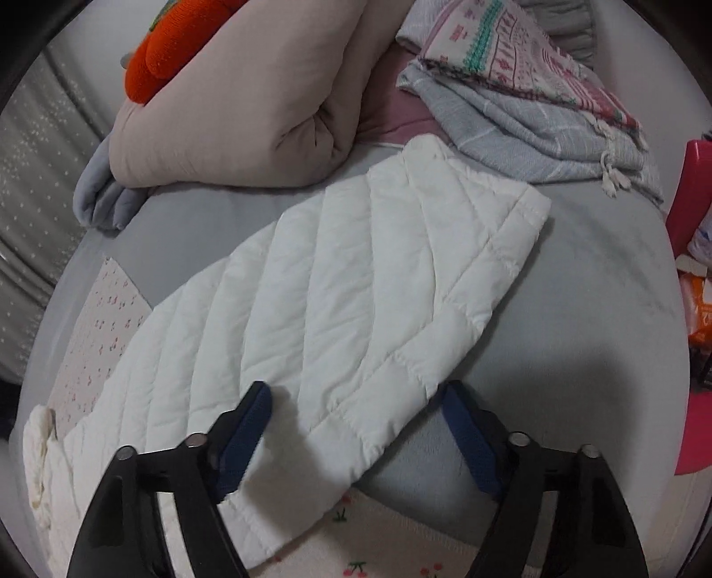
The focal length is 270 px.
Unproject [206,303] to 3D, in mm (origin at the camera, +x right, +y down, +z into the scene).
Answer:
(-103, -7, 165)

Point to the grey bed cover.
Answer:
(601,289)

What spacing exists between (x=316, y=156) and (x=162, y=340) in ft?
0.686

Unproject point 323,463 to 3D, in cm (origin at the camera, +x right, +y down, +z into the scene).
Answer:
(-1.5, 6.4, 10.4)

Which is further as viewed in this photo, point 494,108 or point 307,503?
point 494,108

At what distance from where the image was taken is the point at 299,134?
20.7 centimetres

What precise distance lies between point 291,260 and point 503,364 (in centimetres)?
13.3

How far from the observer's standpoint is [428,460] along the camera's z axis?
0.361 ft

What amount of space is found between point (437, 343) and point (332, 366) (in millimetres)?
48

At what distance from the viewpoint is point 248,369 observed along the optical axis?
135 millimetres

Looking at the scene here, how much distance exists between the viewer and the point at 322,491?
99mm

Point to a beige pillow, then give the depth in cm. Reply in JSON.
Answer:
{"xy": [249, 102], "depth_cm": 18.3}

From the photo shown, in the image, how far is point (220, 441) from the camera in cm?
7.3

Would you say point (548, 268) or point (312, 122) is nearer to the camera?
point (548, 268)

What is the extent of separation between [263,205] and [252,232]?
0.037m

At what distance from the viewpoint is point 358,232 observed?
0.159 metres

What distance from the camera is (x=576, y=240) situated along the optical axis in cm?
14.1

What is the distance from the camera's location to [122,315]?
0.791 ft

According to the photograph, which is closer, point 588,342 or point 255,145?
point 588,342
